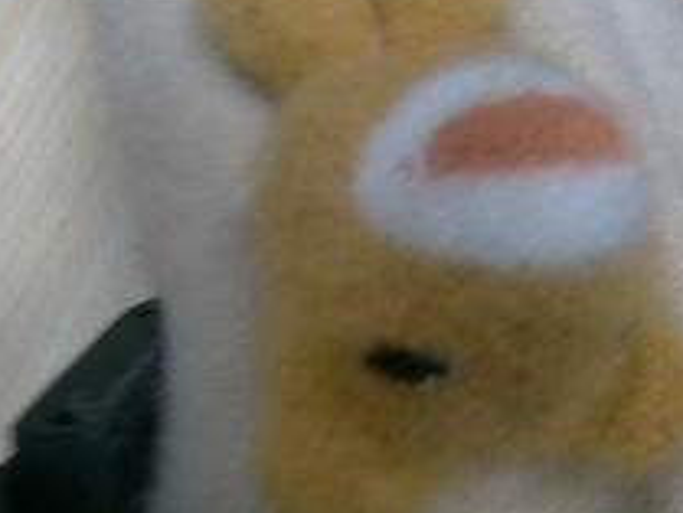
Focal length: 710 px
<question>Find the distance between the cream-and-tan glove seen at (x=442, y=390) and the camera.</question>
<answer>The depth is 67 millimetres.</answer>
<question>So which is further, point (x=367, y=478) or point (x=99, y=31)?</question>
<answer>I think point (x=99, y=31).</answer>
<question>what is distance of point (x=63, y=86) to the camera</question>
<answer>Estimated at 128 millimetres.</answer>
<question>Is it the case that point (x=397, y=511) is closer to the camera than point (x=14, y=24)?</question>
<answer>Yes</answer>
